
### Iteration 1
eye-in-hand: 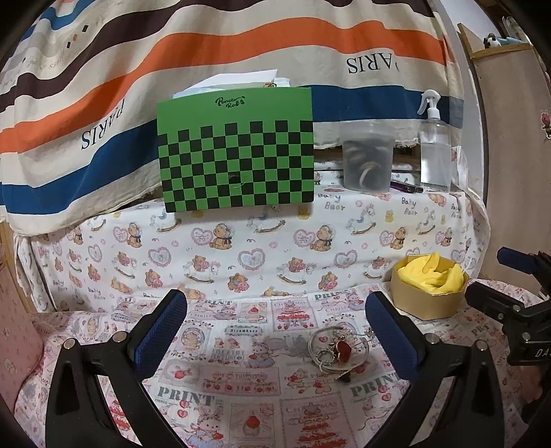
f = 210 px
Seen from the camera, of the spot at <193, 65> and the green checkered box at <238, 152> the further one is the spot at <193, 65>.
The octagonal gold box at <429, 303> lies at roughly 7.8 inches from the camera.
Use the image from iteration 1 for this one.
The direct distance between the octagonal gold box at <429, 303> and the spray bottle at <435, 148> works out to 11.9 inches.

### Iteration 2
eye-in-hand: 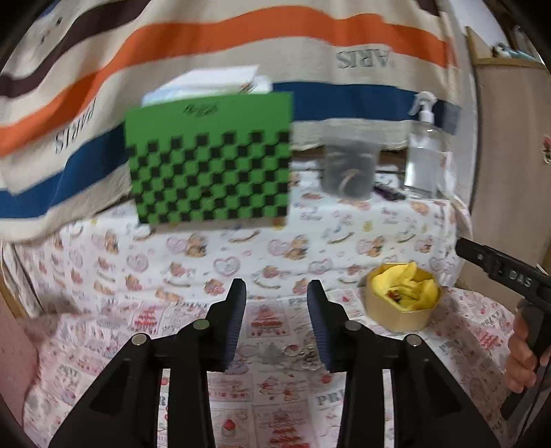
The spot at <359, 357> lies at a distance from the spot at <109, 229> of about 12.3 inches.
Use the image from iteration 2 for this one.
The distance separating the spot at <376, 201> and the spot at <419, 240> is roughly 5.1 inches.
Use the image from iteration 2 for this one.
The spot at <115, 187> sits 9.8 inches from the camera.
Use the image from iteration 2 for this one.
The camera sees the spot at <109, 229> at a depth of 9.0 inches.
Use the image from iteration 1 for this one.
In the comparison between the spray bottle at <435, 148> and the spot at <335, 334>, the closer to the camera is the spot at <335, 334>.
